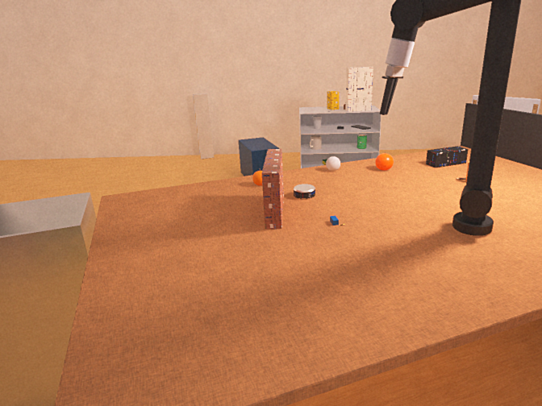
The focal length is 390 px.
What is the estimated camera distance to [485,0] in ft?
3.166

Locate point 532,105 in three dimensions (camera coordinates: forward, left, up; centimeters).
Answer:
(239.5, -166.0, 62.2)

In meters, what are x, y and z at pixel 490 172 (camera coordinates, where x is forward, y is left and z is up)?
(1.093, -0.632, 0.087)

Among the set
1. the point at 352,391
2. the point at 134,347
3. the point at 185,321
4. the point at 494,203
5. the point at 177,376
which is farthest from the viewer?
the point at 352,391

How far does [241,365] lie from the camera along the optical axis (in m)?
0.731

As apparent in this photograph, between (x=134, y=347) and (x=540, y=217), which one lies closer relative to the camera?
(x=134, y=347)

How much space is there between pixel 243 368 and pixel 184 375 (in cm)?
10.7

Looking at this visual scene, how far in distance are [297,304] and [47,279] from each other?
0.883 m

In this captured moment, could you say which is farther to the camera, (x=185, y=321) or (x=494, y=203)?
(x=494, y=203)

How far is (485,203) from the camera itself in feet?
3.617

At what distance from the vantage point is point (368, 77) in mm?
2736

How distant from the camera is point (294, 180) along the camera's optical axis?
5.602 feet

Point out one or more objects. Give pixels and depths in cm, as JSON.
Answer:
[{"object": "can", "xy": [304, 192], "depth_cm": 147.3}, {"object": "box", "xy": [273, 188], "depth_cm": 121.0}]

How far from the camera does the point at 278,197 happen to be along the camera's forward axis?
1.220 m

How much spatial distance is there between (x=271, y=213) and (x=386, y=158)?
74.9cm

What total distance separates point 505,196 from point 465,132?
2.516ft

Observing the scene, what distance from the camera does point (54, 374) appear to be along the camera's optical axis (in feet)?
4.702

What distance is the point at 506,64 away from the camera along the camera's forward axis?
0.981 m
